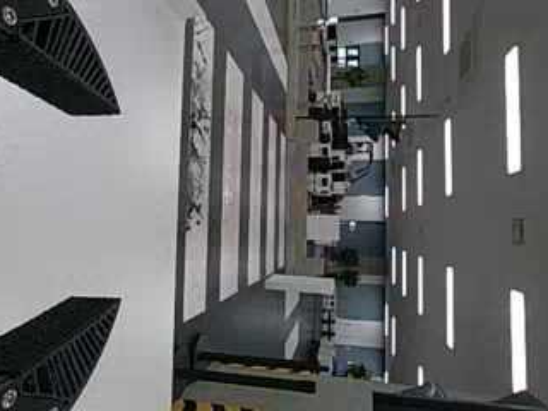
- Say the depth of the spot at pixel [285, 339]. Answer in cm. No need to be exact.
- 675 cm
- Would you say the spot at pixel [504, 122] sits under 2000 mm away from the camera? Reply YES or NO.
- NO
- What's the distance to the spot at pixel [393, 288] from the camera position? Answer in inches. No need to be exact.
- 455 in
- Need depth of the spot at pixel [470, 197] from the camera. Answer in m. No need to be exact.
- 5.22 m
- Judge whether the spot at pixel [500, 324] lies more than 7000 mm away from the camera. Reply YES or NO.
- NO
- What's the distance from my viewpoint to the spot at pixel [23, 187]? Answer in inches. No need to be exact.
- 14 in
